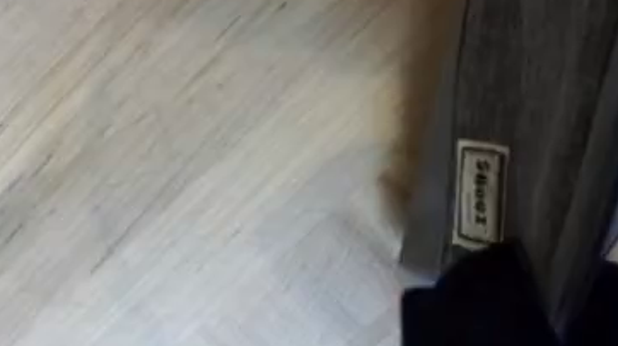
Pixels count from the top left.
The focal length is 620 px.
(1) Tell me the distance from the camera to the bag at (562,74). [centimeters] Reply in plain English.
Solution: 17.2 cm from the camera.
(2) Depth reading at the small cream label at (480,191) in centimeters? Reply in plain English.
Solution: Roughly 20.6 cm from the viewpoint.
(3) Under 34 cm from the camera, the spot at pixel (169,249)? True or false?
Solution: true
